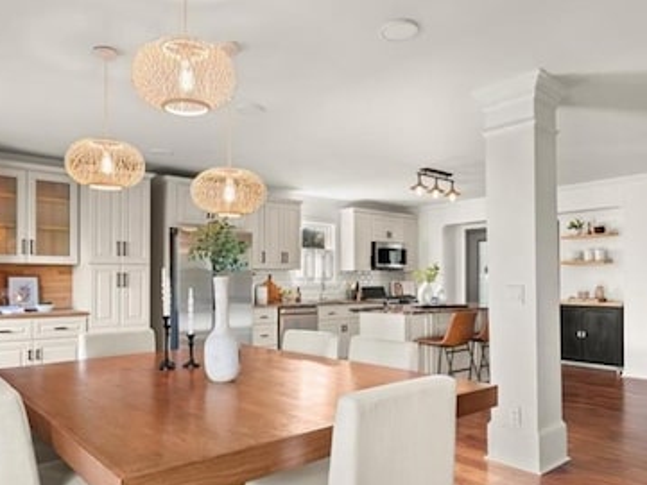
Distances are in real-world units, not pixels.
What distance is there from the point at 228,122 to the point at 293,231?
9.45ft

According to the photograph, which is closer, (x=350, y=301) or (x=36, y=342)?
(x=36, y=342)

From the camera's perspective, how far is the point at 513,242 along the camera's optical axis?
3.35m

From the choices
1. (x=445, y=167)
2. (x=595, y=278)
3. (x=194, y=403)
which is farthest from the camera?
(x=595, y=278)

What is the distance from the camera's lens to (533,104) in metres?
3.23

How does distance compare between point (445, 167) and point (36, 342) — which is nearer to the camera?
point (36, 342)

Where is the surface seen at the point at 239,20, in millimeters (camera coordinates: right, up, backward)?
(-391, 1025, -2570)

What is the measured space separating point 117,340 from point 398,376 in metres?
1.88

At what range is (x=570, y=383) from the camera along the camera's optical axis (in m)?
5.83

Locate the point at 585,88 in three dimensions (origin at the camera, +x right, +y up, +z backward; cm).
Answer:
(168, 98, -348)

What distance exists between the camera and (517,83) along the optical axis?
10.8 feet

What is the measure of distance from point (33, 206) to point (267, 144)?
88.2 inches

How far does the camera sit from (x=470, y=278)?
861cm

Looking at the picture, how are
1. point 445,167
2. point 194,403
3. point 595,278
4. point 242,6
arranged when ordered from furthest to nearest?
point 595,278 → point 445,167 → point 242,6 → point 194,403

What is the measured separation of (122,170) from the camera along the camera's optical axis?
3.08 meters

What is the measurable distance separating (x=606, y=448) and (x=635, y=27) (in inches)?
106

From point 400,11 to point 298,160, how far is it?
10.00 feet

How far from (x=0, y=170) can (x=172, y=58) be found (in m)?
3.60

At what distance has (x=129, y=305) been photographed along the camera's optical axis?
5.43 meters

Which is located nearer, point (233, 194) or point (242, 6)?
point (242, 6)

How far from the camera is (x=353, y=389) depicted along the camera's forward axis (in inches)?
79.0

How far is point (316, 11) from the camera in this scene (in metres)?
2.50

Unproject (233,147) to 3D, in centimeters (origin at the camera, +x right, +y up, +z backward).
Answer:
(-82, 86, -499)
